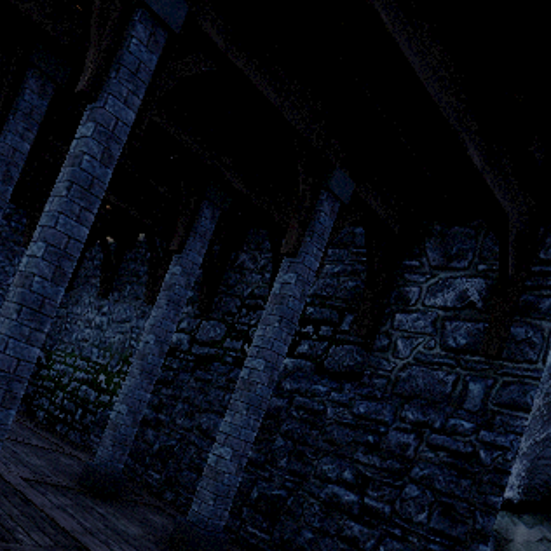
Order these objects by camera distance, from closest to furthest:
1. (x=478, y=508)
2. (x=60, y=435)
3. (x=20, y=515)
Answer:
(x=20, y=515) < (x=478, y=508) < (x=60, y=435)

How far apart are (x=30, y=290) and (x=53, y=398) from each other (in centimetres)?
1122

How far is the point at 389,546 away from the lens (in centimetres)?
710

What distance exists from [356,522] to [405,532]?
0.72 metres

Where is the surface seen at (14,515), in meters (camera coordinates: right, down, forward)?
(-2.81, 2.58, 5.37)

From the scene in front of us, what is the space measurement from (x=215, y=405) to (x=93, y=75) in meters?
6.62

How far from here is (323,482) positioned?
817 centimetres

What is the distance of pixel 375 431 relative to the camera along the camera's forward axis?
8.13m

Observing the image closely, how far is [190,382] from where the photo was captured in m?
11.4

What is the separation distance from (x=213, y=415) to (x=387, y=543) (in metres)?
4.12

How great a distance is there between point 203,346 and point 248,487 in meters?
3.79

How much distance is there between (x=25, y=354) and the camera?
4.79 meters

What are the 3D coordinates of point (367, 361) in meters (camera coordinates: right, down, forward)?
(1.46, 1.48, 9.34)

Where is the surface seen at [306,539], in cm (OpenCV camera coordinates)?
(45, 387, 776)

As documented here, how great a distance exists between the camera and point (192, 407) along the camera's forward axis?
10.9 m

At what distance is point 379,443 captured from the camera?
8.07 metres

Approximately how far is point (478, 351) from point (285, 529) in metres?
3.81

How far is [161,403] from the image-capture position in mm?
11795

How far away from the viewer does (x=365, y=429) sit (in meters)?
8.29

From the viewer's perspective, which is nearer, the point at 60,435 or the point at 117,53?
the point at 117,53

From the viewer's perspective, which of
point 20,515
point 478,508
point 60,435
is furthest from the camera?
point 60,435

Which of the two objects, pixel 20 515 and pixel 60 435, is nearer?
pixel 20 515
